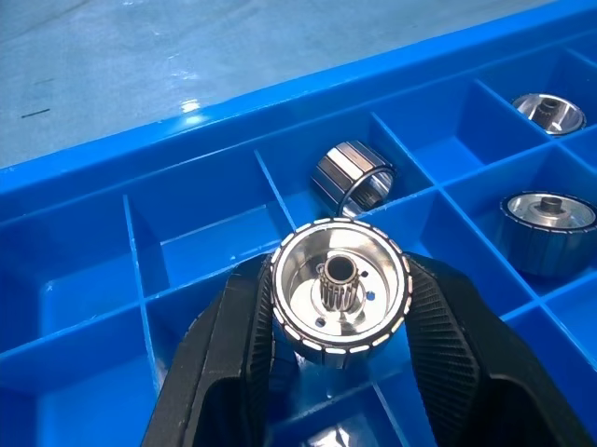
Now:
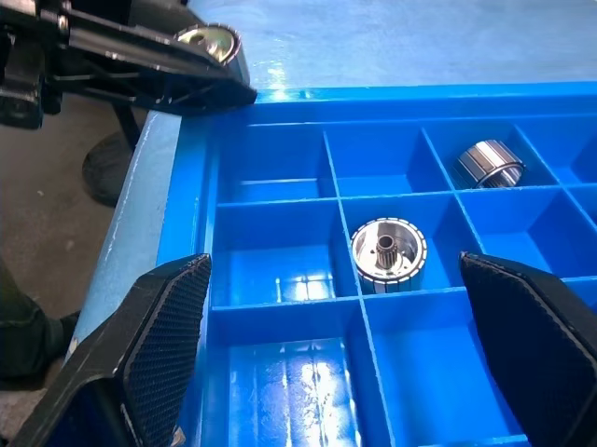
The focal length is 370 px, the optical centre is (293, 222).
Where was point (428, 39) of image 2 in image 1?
[303, 25]
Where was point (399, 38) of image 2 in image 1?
[270, 32]
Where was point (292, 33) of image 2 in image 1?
[142, 55]
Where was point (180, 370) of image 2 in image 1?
on the gripper
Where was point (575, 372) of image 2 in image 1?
on the gripper
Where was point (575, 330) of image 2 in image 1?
on the gripper
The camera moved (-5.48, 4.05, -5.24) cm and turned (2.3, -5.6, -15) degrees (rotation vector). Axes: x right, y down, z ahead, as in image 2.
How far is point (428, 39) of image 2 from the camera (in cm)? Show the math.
In image 1: (303, 25)
Lens distortion: small
Corrected for the turn = (303, 25) rotated by (-2.3, 5.6, 15) degrees = (387, 55)
Parallax in x = 387 − 428 = -41 px
Pixels from centre = 387 − 293 = 94 px
Depth = (focal length × move right − pixels from centre × move ahead) ÷ parallax = (370 × (-5.48) − 94 × (-5.24)) ÷ (-41) = (-2027.6 − (-492.56)) ÷ (-41) = -1535.04 ÷ (-41) = 37.4 cm
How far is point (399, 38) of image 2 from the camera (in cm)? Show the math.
In image 1: (270, 32)
Lens distortion: small
Corrected for the turn = (270, 32) rotated by (-2.3, 5.6, 15) degrees = (353, 55)
Parallax in x = 353 − 399 = -46 px
Pixels from centre = 353 − 293 = 60 px
Depth = (focal length × move right − pixels from centre × move ahead) ÷ parallax = (370 × (-5.48) − 60 × (-5.24)) ÷ (-46) = (-2027.6 − (-314.4)) ÷ (-46) = -1713.2 ÷ (-46) = 37.2 cm
